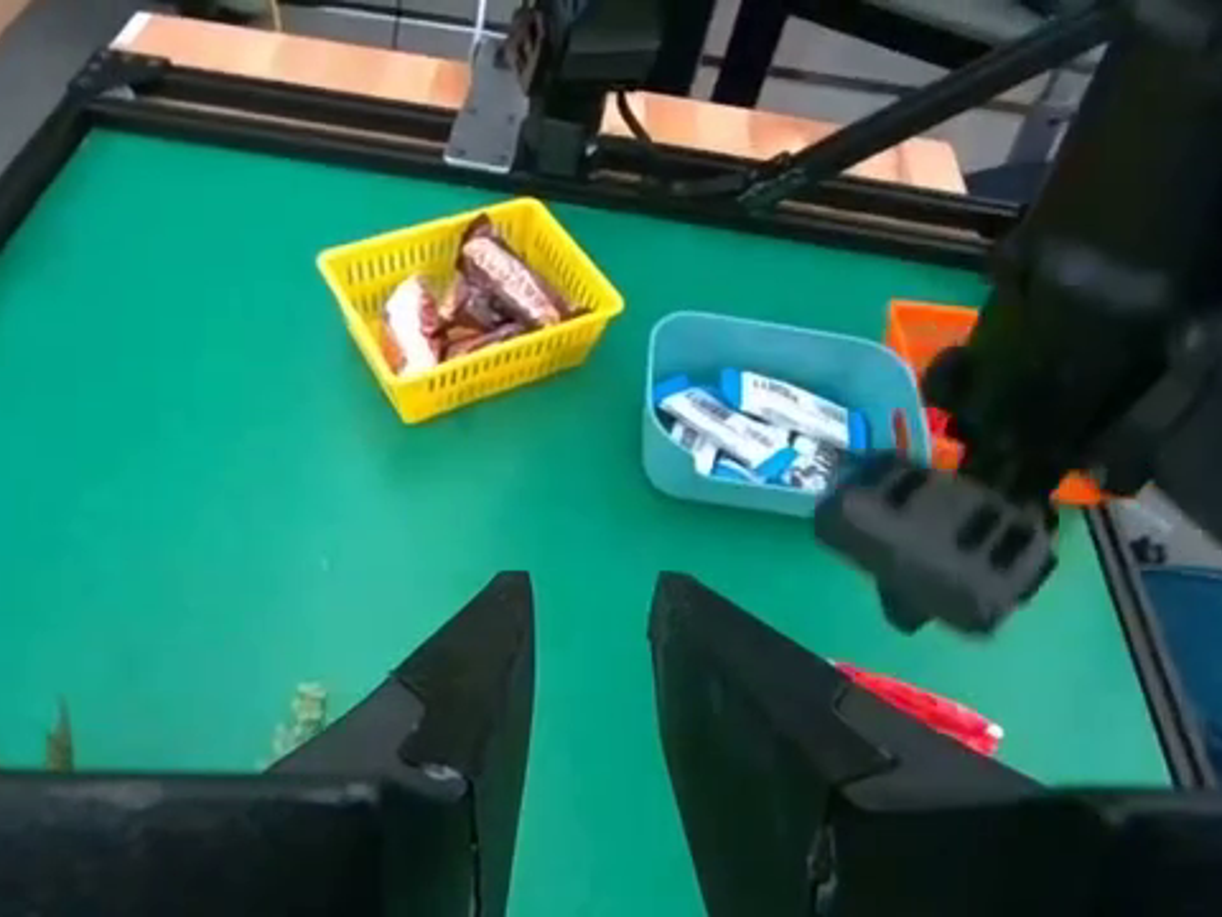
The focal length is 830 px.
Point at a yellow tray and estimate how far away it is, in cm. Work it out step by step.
Position in the image: (367, 266)
Edges: (447, 218), (508, 388)
Span in pixels = √((508 - 447)² + (388 - 218)²) = 181 px
Physical span ≈ 11.6 cm
Distance = focal length · physical span / span in pixels = 830 · 11.6 / 181 = 53.2 cm
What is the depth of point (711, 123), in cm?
70.6
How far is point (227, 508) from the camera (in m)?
0.446
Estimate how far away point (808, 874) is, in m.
0.061
